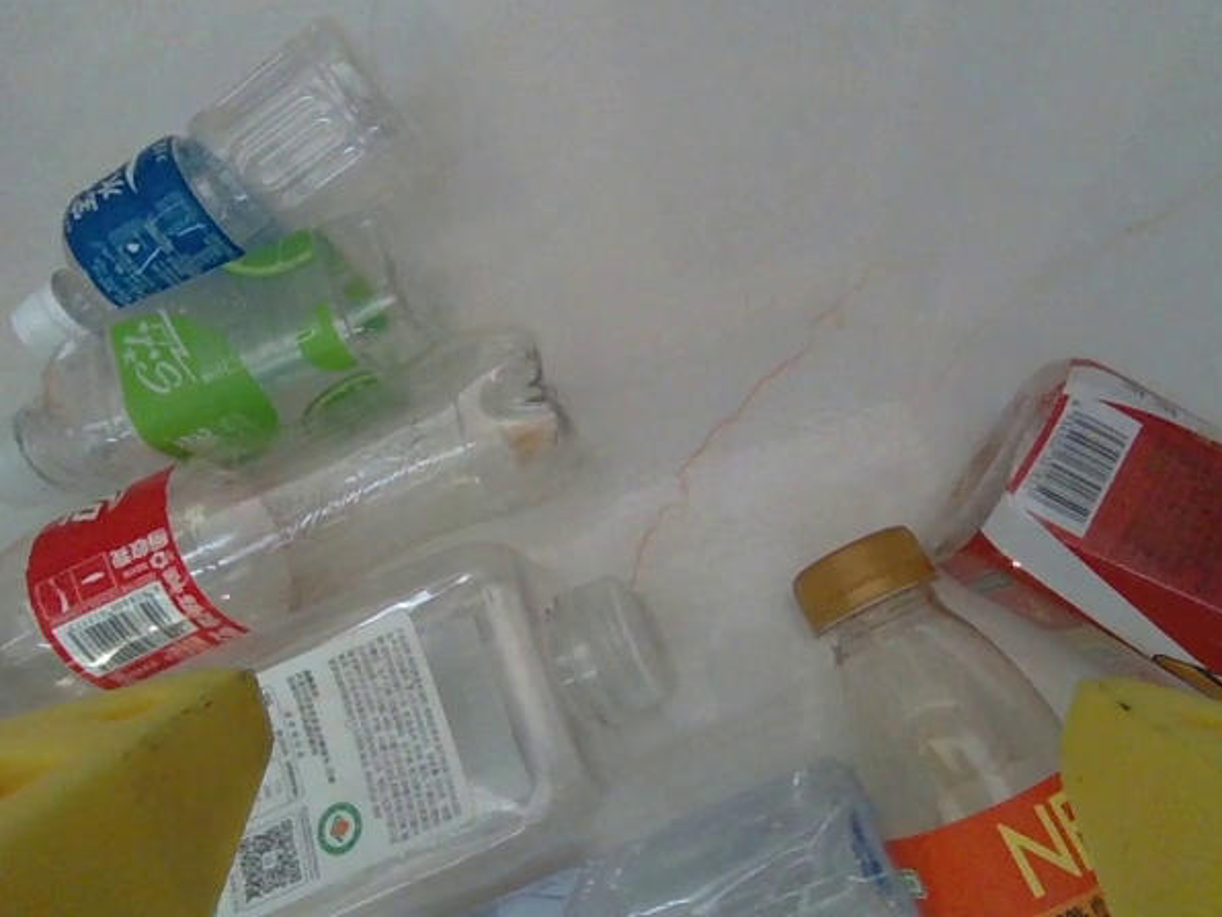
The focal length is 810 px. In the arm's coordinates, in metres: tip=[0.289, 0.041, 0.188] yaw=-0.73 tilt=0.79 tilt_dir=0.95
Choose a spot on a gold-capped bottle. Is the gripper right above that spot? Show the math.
Gold-capped bottle: at (901, 680)
Where the gripper would land: (720, 695)
Error right in the picture ≈ 0.051 m
Error up in the picture ≈ 0.004 m
Picture right, in the arm's axes = (cos(yaw), sin(yaw)) = (cos(-0.73), sin(-0.73)) = (0.745, -0.667)
Picture up, in the arm's axes = (-sin(yaw), cos(yaw)) = (0.667, 0.745)
Move = error right × picture right + error up × picture up = 0.051 × (0.745, -0.667) + 0.004 × (0.667, 0.745) = (0.041, -0.031) m
New position = tip + move = (0.289, 0.041) + (0.041, -0.031) = (0.330, 0.010) m
Length of the move = √(0.041² + (-0.031)²) = 0.051 m
Lined up (within 0.02 m)? 0.051 ≥ 0.02, so no
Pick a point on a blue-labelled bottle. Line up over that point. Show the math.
Blue-labelled bottle: at (175, 200)
Where the gripper would land: (720, 695)
Error right in the picture ≈ -0.177 m
Error up in the picture ≈ 0.156 m
Picture right, in the arm's axes = (cos(yaw), sin(yaw)) = (cos(-0.73), sin(-0.73)) = (0.745, -0.667)
Picture up, in the arm's axes = (-sin(yaw), cos(yaw)) = (0.667, 0.745)
Move = error right × picture right + error up × picture up = -0.177 × (0.745, -0.667) + 0.156 × (0.667, 0.745) = (-0.028, 0.234) m
New position = tip + move = (0.289, 0.041) + (-0.028, 0.234) = (0.261, 0.275) m
Length of the move = √((-0.028)² + 0.234²) = 0.236 m
Lined up before the move (within 0.02 m)? 0.236 ≥ 0.02, so no
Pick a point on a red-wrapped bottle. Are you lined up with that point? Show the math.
Red-wrapped bottle: at (1147, 505)
Where the gripper would land: (720, 695)
Error right in the picture ≈ 0.110 m
Error up in the picture ≈ 0.046 m
Picture right, in the arm's axes = (cos(yaw), sin(yaw)) = (cos(-0.73), sin(-0.73)) = (0.745, -0.667)
Picture up, in the arm's axes = (-sin(yaw), cos(yaw)) = (0.667, 0.745)
Move = error right × picture right + error up × picture up = 0.110 × (0.745, -0.667) + 0.046 × (0.667, 0.745) = (0.113, -0.039) m
New position = tip + move = (0.289, 0.041) + (0.113, -0.039) = (0.402, 0.002) m
Length of the move = √(0.113² + (-0.039)²) = 0.120 m
Lined up (within 0.02 m)? 0.120 ≥ 0.02, so no
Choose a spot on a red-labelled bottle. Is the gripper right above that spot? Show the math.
Red-labelled bottle: at (134, 589)
Where the gripper would land: (720, 695)
Error right in the picture ≈ -0.167 m
Error up in the picture ≈ 0.028 m
Picture right, in the arm's axes = (cos(yaw), sin(yaw)) = (cos(-0.73), sin(-0.73)) = (0.745, -0.667)
Picture up, in the arm's axes = (-sin(yaw), cos(yaw)) = (0.667, 0.745)
Move = error right × picture right + error up × picture up = -0.167 × (0.745, -0.667) + 0.028 × (0.667, 0.745) = (-0.106, 0.132) m
New position = tip + move = (0.289, 0.041) + (-0.106, 0.132) = (0.183, 0.173) m
Length of the move = √((-0.106)² + 0.132²) = 0.169 m
Lined up (within 0.02 m)? 0.169 ≥ 0.02, so no
